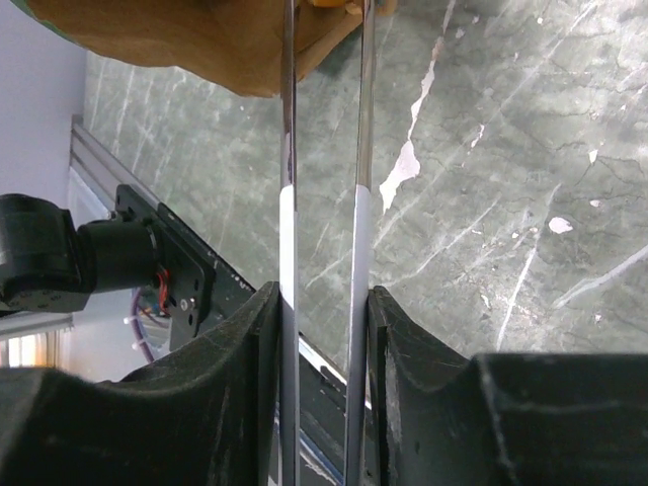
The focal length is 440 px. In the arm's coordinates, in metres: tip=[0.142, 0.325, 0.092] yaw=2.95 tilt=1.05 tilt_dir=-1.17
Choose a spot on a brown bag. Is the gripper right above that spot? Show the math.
Brown bag: at (216, 37)
Going straight down, the gripper lands at: (457, 272)
Offset right in the image: about -0.102 m
Offset up in the image: about 0.118 m
Image right, in the arm's axes = (cos(yaw), sin(yaw)) = (cos(2.95), sin(2.95)) = (-0.982, 0.190)
Image up, in the arm's axes = (-sin(yaw), cos(yaw)) = (-0.190, -0.982)
Move = offset right * image right + offset up * image up = -0.102 * (-0.982, 0.190) + 0.118 * (-0.190, -0.982) = (0.078, -0.135) m
Goal = tip + move = (0.142, 0.325) + (0.078, -0.135) = (0.220, 0.190) m
Distance to move = sqrt(0.078^2 + (-0.135)^2) = 0.156 m
Lined up (within 0.02 m)? 0.156 >= 0.02, so no
